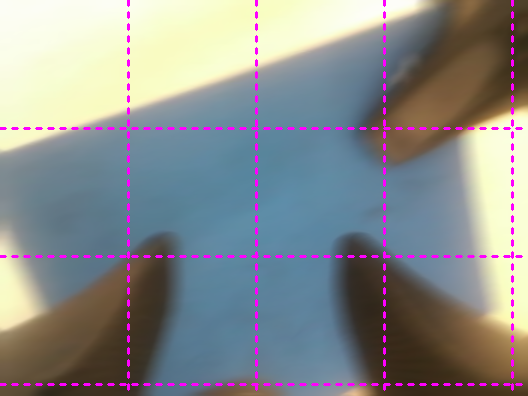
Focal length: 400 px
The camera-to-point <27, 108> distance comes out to 9.5 in.
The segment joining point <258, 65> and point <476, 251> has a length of 6.8 in.
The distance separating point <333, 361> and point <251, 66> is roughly 7.2 in.
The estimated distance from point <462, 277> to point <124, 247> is 7.4 in.
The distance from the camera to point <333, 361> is 8.4 in.
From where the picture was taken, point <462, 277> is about 9.1 in away.
